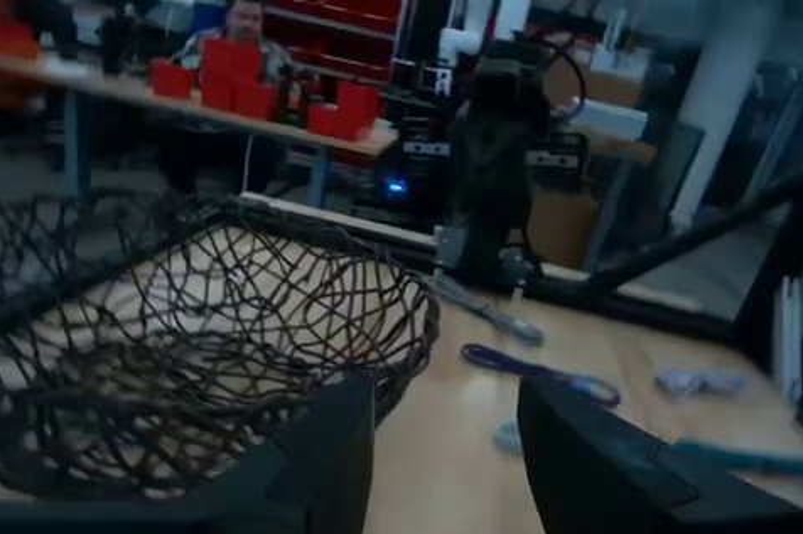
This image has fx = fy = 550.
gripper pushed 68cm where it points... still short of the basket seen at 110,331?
no
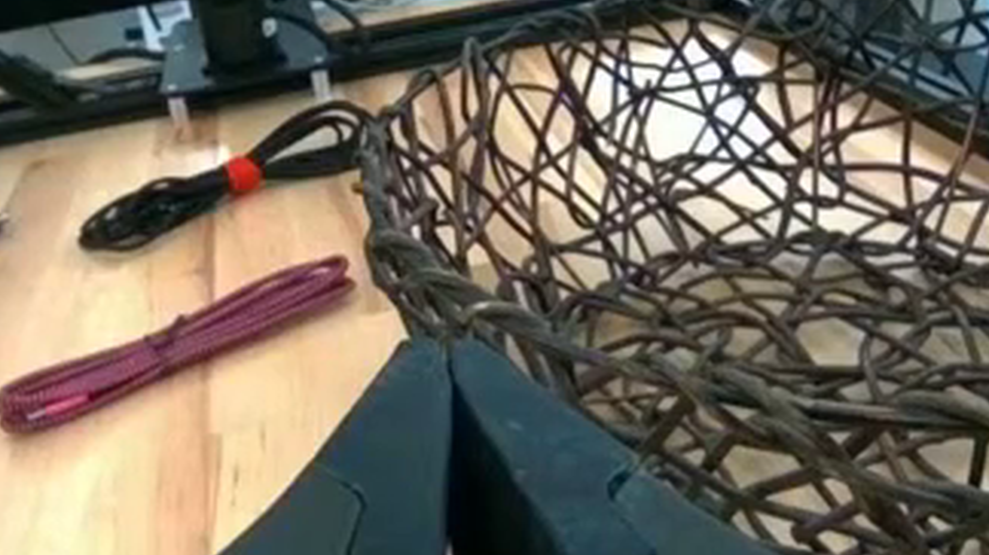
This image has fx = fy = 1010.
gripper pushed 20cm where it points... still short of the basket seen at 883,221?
yes
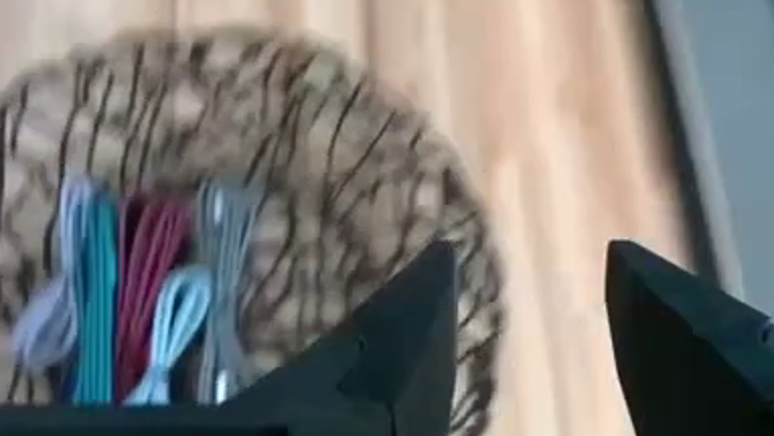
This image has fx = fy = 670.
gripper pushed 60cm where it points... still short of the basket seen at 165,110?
no
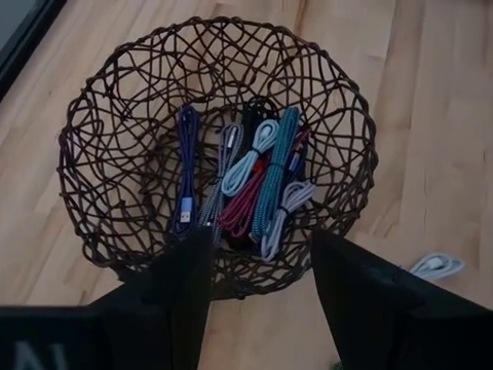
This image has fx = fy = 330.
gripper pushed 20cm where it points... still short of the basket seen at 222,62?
yes
